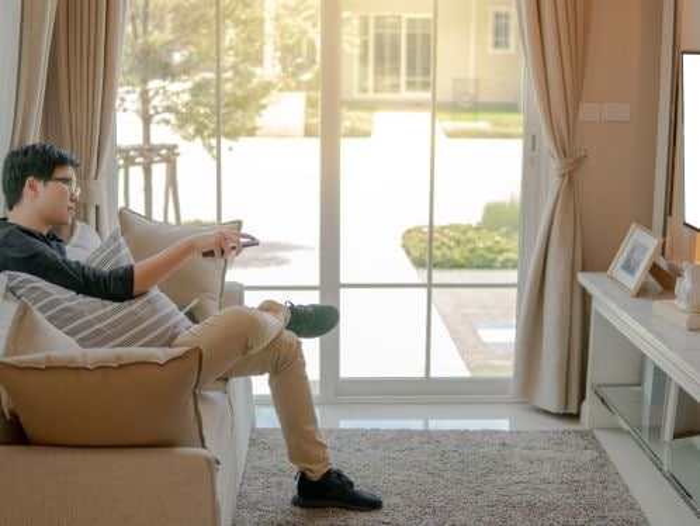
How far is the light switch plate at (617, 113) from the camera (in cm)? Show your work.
Endpoints: (601, 112), (630, 112)
Real size ≈ 12.8 cm
Apparent size = 630 − 601 = 29 px
Focal length ≈ 1140 px
Depth = focal length × real size ÷ apparent size = 1140 × 12.8 ÷ 29 = 503.2 cm
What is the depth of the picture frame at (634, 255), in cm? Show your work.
Endpoints: (649, 230), (621, 285)
Real size ≈ 24.7 cm
Apparent size = √((649 − 621)² + (285 − 230)²) = 62 px
Depth = focal length × real size ÷ apparent size = 1140 × 24.7 ÷ 62 = 454.2 cm
